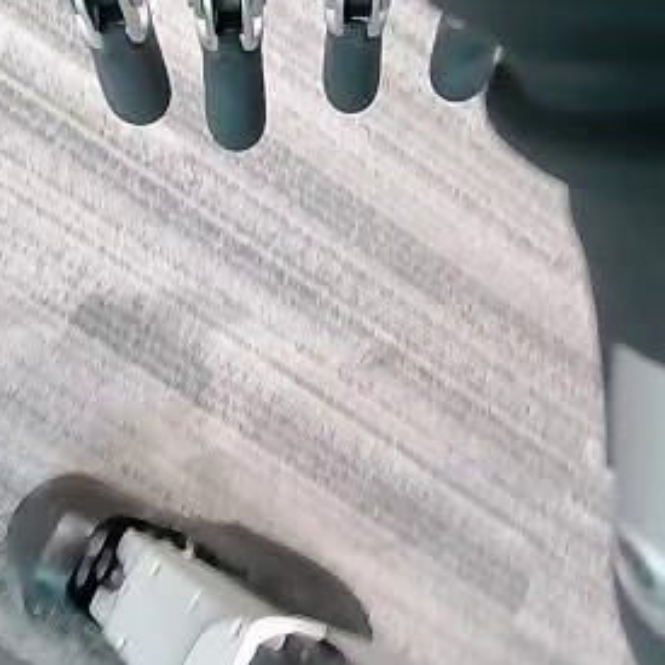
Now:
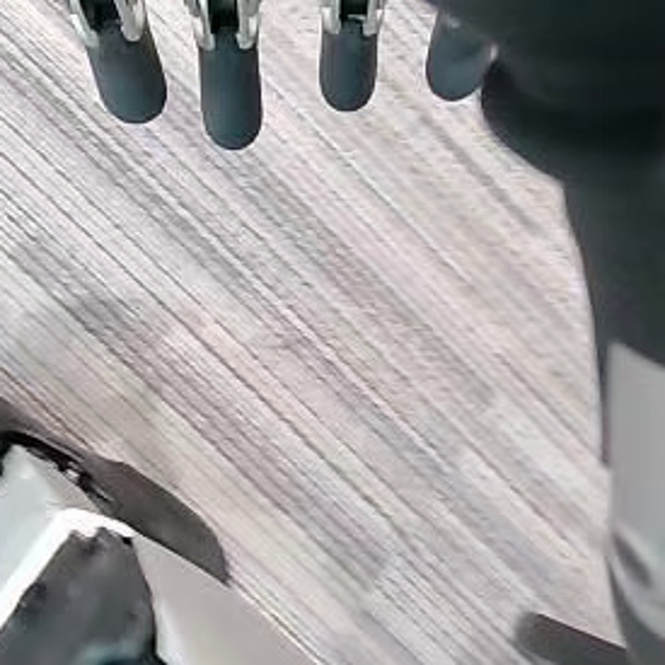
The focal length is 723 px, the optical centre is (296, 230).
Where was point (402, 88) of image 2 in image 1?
hidden
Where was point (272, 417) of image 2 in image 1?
[380, 443]
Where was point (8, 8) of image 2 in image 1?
[16, 50]
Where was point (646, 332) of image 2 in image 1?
on the gripper
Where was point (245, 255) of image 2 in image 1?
[317, 272]
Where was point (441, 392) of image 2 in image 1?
[552, 383]
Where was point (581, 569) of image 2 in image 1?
out of view
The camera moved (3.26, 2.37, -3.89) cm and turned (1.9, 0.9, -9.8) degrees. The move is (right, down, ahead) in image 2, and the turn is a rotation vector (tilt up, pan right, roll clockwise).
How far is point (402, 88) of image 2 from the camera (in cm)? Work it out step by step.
In image 1: hidden, so can't triangulate
Depth ~ 49.6 cm
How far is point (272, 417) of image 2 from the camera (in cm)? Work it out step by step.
In image 1: (380, 443)
Lens distortion: small
Without the rotation = (380, 443) rotated by (-1.9, -0.9, 9.8) degrees = (330, 479)
Shift in y = 479 - 417 = 62 px
Pixels from centre = 479 - 230 = 249 px
Depth = (focal length * move down - pixels from centre * move ahead) / shift = (723 * 2.37 - 249 * (-3.89)) / 62 = (1713.51 - (-968.61)) / 62 = 2682.12 / 62 = 43.3 cm
